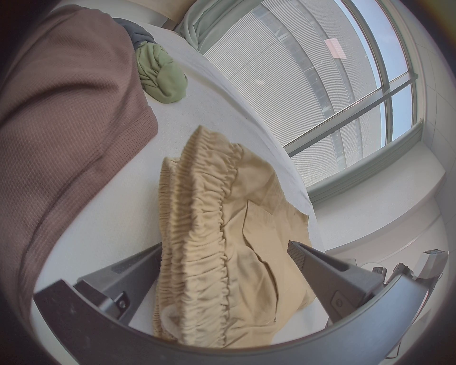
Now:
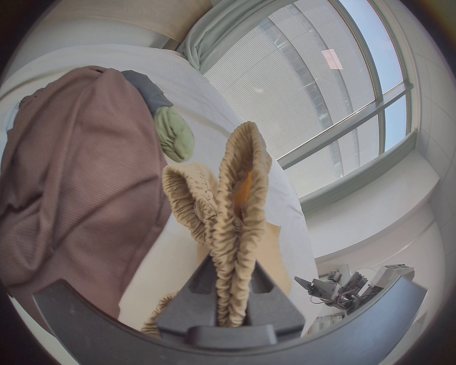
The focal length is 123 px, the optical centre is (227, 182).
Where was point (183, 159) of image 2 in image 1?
[168, 96]
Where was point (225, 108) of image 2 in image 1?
[226, 85]
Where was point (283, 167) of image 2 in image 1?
[288, 154]
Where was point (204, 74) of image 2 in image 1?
[203, 54]
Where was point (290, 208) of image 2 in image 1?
[301, 194]
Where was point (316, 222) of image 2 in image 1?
[322, 215]
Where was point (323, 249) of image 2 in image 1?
[329, 242]
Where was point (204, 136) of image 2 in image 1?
[202, 92]
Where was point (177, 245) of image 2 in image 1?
[134, 219]
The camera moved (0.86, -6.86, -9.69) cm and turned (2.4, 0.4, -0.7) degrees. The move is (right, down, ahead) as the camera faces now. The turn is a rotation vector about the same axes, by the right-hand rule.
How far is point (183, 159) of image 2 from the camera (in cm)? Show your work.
Same point in image 1: (168, 96)
Lens distortion: too large to triangulate
Estimated depth ≈ 24.7 cm
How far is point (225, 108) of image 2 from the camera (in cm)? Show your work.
Same point in image 1: (226, 85)
Lens distortion: too large to triangulate
Estimated depth ≈ 73.4 cm
